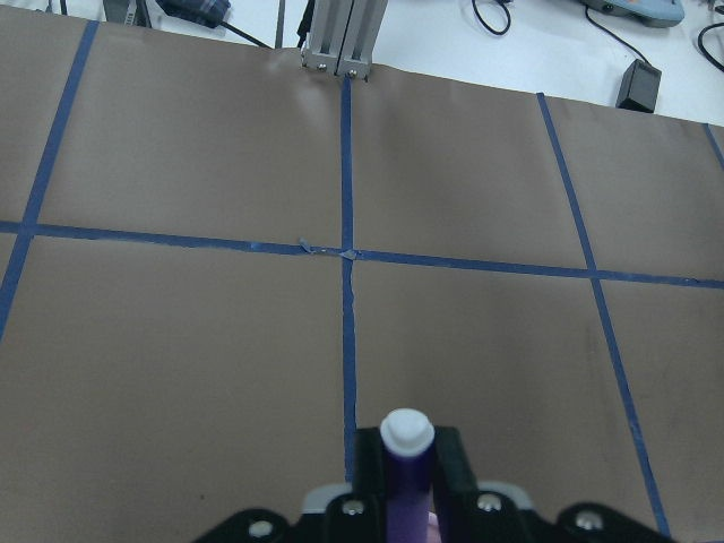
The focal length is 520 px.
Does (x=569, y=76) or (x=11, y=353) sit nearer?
(x=11, y=353)

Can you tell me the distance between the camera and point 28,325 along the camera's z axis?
1.182ft

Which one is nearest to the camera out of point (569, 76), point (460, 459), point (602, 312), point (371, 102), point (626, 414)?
point (460, 459)

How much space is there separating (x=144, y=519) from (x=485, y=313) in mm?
298

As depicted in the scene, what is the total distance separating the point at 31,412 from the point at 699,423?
52.2 centimetres

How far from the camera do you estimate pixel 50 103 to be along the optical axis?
44.6cm

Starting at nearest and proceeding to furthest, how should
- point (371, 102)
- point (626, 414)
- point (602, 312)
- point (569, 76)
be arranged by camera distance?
point (626, 414), point (602, 312), point (371, 102), point (569, 76)

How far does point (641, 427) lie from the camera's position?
44.0 cm

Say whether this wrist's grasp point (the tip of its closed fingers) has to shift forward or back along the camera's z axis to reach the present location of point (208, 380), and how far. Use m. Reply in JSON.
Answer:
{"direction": "forward", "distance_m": 0.212}

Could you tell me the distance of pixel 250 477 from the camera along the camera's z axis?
35.0 centimetres

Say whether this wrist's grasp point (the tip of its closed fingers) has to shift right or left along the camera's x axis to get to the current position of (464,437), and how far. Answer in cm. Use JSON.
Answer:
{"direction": "right", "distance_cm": 6.3}

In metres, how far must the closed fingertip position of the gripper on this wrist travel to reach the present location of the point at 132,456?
0.249

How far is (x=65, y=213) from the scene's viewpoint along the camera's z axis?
0.404 m

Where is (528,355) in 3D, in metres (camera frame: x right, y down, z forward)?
(0.139, 0.070, 0.446)

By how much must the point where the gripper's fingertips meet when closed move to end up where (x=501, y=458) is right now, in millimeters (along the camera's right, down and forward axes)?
(91, 83, 237)

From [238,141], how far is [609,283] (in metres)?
0.373

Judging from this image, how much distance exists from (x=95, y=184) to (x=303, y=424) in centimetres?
25.3

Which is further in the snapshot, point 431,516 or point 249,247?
point 249,247

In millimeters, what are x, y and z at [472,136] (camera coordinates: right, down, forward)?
(113, -145, 552)

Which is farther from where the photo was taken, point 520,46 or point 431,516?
point 520,46

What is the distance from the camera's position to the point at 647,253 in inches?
21.07

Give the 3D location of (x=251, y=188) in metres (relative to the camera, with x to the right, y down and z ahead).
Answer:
(-0.098, -0.074, 0.456)

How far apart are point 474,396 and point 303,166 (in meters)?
0.250

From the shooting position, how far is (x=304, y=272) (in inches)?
16.96

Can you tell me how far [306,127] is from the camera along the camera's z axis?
19.77 inches

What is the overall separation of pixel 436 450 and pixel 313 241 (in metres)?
0.321

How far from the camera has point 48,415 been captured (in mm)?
338
